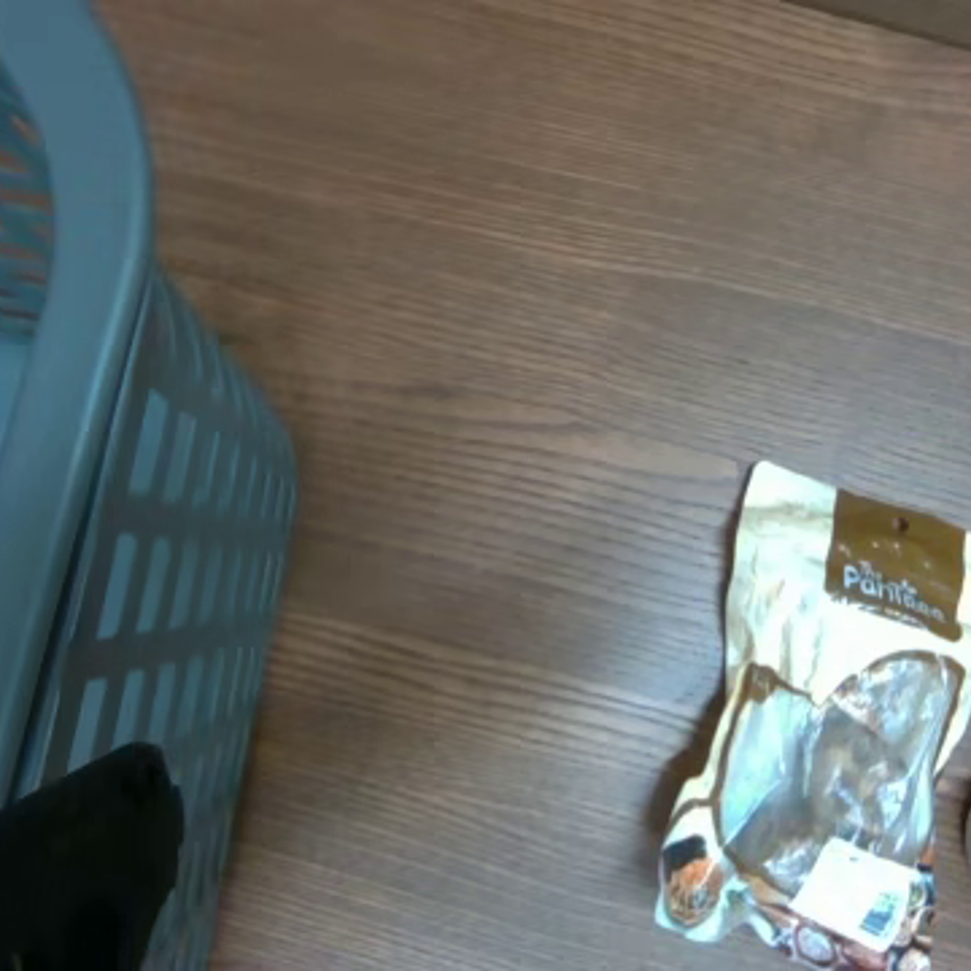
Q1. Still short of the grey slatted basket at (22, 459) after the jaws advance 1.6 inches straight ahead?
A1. Yes

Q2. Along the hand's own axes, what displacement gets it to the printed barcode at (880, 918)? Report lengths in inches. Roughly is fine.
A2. In the end effector's own frame, reaching the printed barcode at (880, 918) takes a move of 5 inches to the right, 11 inches down and 8 inches forward.

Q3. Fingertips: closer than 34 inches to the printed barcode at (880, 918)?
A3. Yes

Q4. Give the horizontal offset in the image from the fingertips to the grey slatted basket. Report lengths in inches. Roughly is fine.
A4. Roughly 4 inches to the left for the grey slatted basket.

